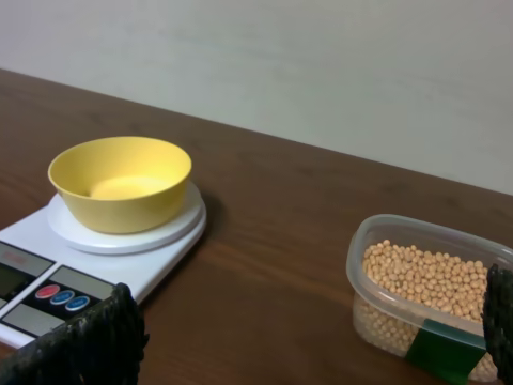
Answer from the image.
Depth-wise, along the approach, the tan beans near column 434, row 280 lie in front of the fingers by 16 cm.
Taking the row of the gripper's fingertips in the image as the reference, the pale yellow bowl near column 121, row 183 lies above it.
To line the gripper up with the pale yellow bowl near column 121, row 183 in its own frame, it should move 19 cm to the left and 7 cm down.
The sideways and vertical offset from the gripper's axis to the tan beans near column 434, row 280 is 11 cm to the right and 12 cm down.
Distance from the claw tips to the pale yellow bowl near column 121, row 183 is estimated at 33 cm.
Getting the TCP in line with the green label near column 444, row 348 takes 10 cm to the right and 13 cm down.
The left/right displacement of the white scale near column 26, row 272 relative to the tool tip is 22 cm to the left.
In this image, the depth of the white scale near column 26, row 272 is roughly 28 cm.
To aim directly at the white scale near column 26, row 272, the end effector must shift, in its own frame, down.
